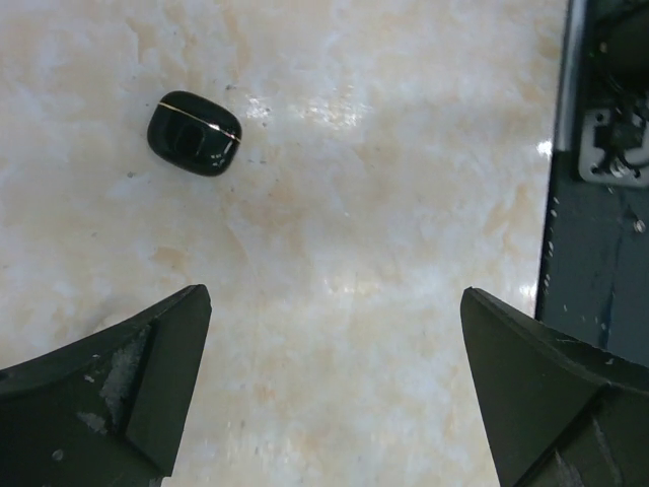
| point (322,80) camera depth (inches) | 12 |
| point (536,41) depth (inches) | 13 |
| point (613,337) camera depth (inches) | 14 |
